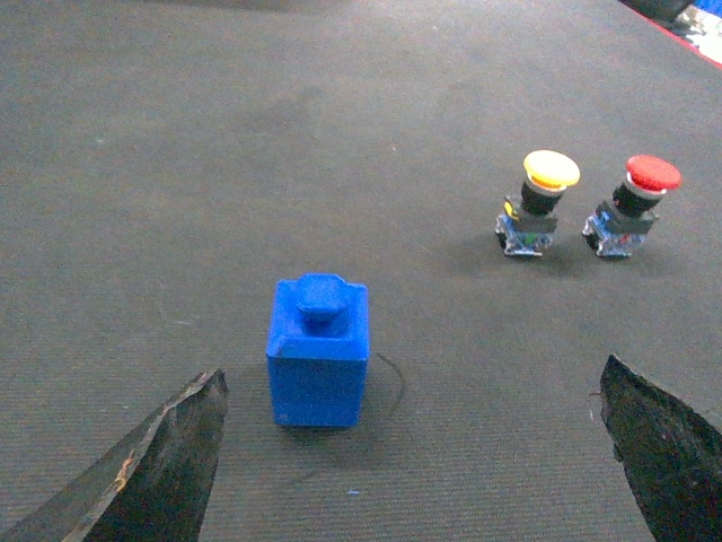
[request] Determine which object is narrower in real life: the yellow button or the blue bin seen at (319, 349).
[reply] the yellow button
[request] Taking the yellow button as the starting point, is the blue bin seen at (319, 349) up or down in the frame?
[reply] down
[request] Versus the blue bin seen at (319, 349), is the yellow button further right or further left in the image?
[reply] right
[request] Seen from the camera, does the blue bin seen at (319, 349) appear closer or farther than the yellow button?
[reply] closer
